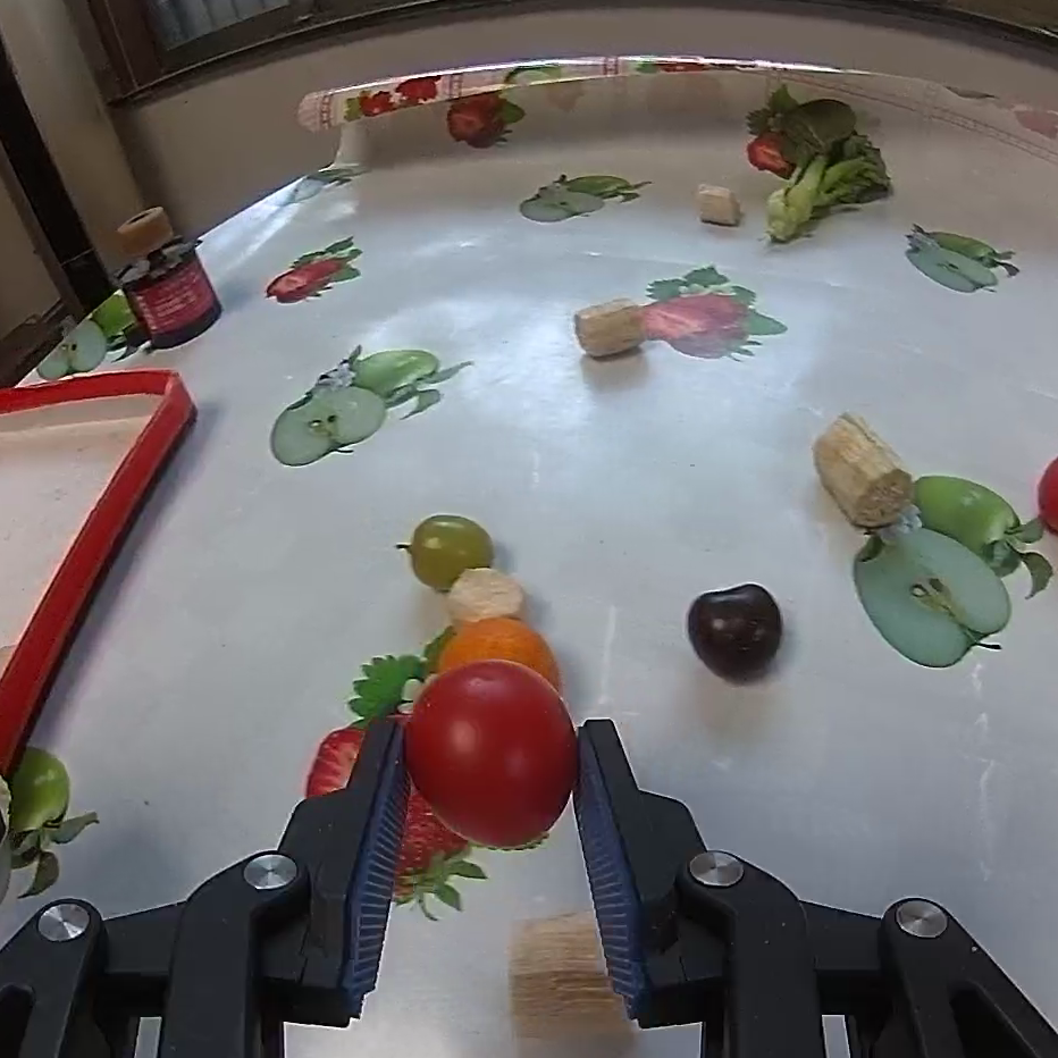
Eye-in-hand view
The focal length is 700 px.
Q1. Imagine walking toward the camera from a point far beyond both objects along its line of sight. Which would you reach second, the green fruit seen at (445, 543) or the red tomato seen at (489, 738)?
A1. the red tomato

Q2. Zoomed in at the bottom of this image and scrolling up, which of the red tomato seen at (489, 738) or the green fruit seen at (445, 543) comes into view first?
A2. the red tomato

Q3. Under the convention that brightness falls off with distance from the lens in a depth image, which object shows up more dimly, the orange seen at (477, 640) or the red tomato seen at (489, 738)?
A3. the orange

